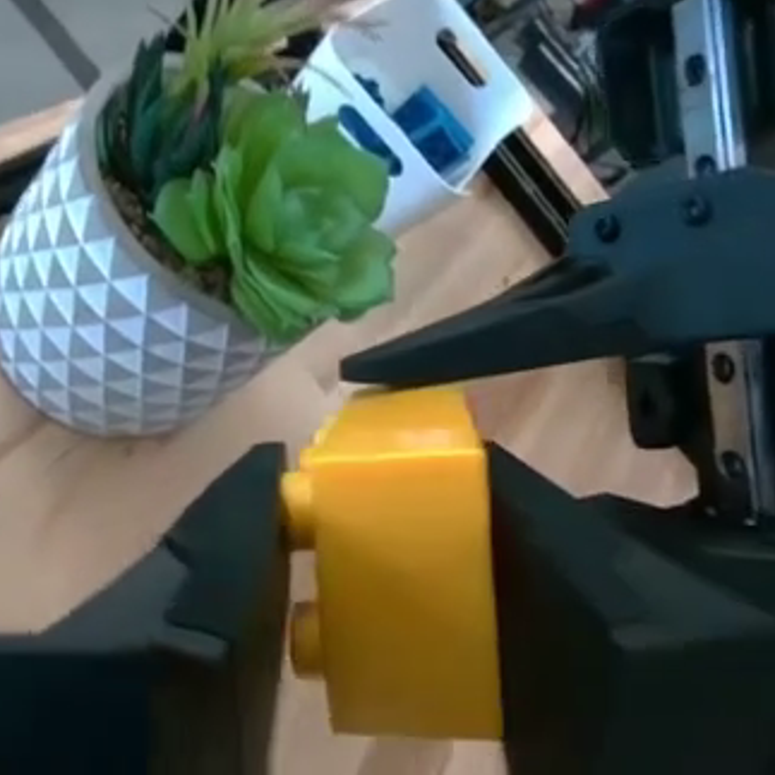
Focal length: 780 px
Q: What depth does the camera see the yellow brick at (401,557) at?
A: Its depth is about 8.7cm.
